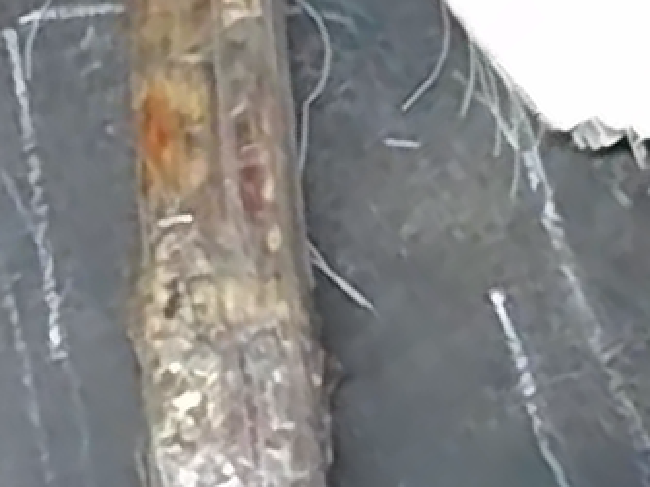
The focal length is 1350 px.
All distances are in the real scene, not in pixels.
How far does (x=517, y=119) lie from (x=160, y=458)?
134mm

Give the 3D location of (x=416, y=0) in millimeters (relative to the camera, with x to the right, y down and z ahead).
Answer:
(25, -69, 381)

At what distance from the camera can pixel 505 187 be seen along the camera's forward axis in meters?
0.359

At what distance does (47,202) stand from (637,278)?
15.5 centimetres

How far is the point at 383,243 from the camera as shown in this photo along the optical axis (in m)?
0.354

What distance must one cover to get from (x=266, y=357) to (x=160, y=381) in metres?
0.026

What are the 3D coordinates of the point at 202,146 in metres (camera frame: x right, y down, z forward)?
(-0.031, -0.024, 0.334)

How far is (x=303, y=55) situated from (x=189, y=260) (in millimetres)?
85

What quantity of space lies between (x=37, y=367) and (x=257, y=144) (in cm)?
8.0

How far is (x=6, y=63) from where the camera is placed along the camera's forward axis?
0.378 m

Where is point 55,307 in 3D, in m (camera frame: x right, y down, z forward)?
(-0.070, 0.017, 0.349)

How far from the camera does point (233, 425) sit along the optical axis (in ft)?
1.003

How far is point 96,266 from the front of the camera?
0.353 metres

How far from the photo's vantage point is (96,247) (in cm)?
35.4

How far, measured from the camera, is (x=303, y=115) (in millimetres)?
367

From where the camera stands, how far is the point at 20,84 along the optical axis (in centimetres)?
37.4

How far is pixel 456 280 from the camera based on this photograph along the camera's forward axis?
1.151 feet
